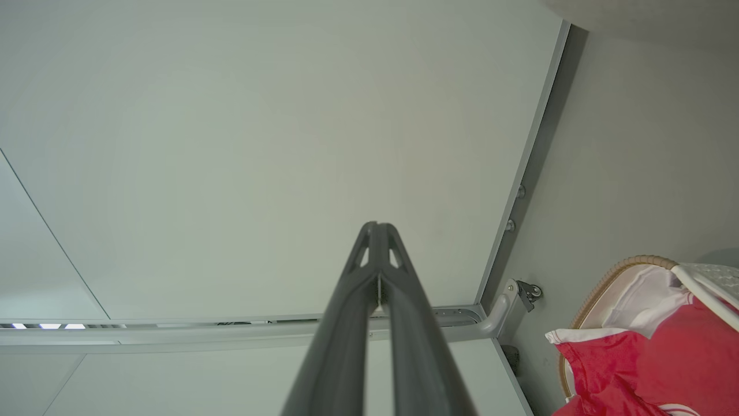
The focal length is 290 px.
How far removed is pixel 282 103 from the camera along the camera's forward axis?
1.869 feet

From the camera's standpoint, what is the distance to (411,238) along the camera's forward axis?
2.520ft

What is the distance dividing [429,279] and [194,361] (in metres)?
0.672

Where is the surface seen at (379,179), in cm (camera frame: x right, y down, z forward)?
(2.5, -6.4, 67.2)

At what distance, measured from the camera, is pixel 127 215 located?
653mm

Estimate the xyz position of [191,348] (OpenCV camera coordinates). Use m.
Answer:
(-0.478, 0.381, 0.747)

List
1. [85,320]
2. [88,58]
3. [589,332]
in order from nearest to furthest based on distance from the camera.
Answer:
[589,332], [88,58], [85,320]

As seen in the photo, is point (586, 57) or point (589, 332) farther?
point (586, 57)

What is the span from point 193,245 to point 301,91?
0.479 metres

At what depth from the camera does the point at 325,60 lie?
1.763ft

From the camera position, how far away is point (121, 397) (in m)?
0.629

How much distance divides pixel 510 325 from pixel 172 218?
0.979m

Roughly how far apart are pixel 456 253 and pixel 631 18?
2.196ft

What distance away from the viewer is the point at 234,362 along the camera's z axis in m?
0.720

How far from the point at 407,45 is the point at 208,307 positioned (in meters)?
0.873

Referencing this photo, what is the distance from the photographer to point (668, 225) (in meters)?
0.417

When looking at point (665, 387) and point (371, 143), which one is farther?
point (371, 143)

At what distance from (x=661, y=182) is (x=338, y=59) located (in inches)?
22.99

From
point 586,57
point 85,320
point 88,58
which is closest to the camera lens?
point 88,58

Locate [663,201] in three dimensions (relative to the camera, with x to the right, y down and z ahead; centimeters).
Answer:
(46.1, -0.8, 42.6)

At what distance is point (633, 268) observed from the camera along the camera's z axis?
34.2 cm

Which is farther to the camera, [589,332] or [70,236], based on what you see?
[70,236]

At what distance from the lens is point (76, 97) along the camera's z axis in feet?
1.695
